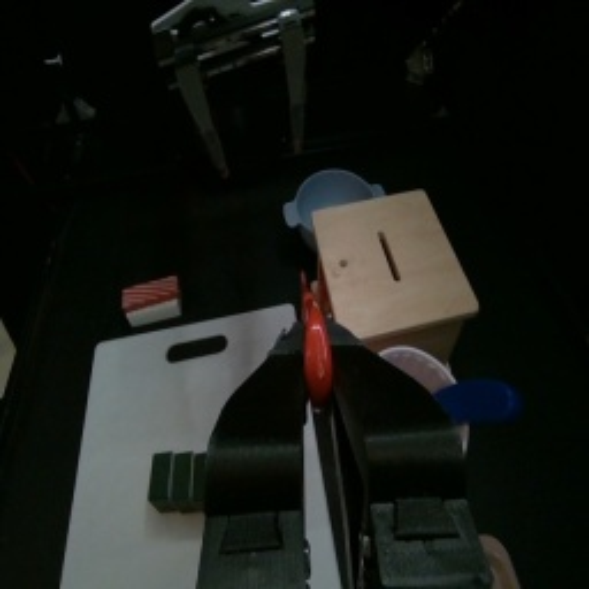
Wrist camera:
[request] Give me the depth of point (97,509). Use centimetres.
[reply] 39.9
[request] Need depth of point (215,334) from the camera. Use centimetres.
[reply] 50.8
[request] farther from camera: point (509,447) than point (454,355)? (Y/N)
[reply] N
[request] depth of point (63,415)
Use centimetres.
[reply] 45.9
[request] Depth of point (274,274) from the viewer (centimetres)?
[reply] 55.9
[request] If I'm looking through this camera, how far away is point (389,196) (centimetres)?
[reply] 46.5
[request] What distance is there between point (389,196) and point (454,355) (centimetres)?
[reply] 18.3
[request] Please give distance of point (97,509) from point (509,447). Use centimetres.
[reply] 47.5
